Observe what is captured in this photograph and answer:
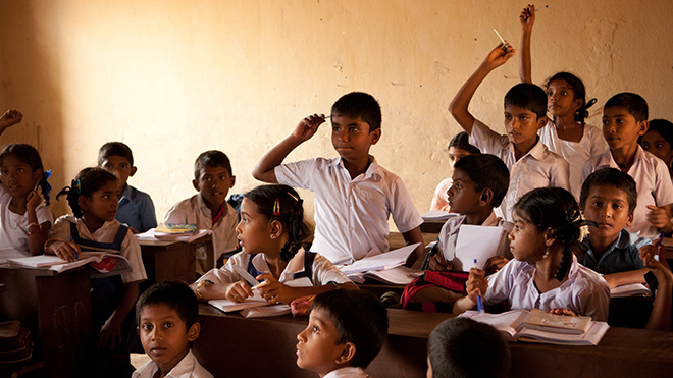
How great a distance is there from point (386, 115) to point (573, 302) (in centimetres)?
349

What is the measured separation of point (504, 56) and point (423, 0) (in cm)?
187

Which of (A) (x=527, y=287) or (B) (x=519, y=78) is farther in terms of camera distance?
(B) (x=519, y=78)

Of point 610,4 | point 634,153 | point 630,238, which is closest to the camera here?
point 630,238

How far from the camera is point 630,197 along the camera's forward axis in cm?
247

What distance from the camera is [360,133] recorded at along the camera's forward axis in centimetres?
309

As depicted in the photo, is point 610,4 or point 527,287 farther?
point 610,4

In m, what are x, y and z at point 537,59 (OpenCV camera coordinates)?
(1.37, -0.88, 4.90)

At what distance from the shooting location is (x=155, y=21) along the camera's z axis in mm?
6152

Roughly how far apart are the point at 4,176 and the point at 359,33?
2.92m

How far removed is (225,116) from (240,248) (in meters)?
2.31

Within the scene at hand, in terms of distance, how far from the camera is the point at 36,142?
662 centimetres

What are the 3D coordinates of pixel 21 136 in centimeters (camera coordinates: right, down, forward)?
(-286, -48, 669)

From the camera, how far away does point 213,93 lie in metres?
6.01

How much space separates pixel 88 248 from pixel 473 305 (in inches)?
67.0

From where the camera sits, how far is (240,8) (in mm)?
5845

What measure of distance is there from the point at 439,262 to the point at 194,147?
3891 mm

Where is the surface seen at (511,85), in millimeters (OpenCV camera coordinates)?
(1210, -720, 4984)

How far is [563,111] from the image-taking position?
12.3 feet

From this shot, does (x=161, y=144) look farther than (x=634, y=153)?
Yes

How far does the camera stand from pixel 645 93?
4.64 metres

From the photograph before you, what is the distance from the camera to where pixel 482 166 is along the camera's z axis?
105 inches

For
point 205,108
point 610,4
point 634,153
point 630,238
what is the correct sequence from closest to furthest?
point 630,238 → point 634,153 → point 610,4 → point 205,108
